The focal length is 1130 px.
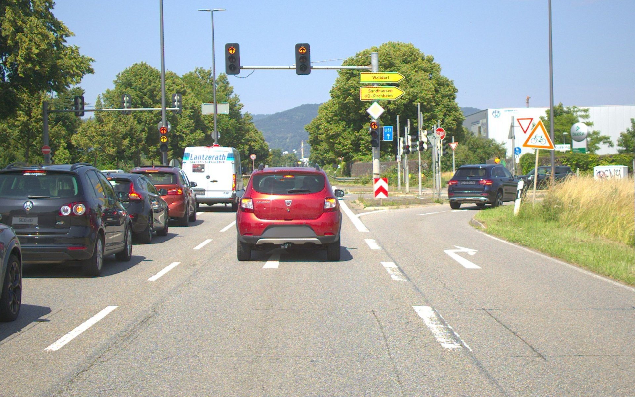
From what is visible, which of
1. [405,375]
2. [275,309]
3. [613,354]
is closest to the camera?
[405,375]

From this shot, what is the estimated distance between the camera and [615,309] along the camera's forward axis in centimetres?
1252

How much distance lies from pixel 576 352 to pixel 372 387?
231 centimetres

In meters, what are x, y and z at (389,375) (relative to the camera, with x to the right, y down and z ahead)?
(0.55, 1.34, 8.45)

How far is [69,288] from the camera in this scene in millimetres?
14404

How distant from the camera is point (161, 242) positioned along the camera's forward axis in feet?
75.1

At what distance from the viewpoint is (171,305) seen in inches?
502

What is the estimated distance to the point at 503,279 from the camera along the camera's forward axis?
15.7m

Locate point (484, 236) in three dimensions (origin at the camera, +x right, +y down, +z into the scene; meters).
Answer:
(3.77, 0.92, 25.22)

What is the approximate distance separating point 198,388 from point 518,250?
13.9 metres

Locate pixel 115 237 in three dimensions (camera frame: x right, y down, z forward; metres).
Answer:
(-2.91, 0.62, 16.45)

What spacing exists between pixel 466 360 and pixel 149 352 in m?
2.63

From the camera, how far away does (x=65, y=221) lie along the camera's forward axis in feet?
50.8

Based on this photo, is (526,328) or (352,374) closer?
(352,374)

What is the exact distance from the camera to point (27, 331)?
34.8 ft

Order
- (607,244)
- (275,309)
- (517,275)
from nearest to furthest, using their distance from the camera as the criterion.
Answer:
(275,309) → (517,275) → (607,244)

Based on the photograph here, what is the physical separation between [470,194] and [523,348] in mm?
31179

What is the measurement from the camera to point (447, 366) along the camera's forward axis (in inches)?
343

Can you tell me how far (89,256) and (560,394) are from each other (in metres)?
9.06

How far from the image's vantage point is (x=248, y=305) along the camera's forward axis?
12.7 meters

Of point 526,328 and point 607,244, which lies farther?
point 607,244

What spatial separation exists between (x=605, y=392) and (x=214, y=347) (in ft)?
11.2

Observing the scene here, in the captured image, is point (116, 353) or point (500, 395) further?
point (116, 353)
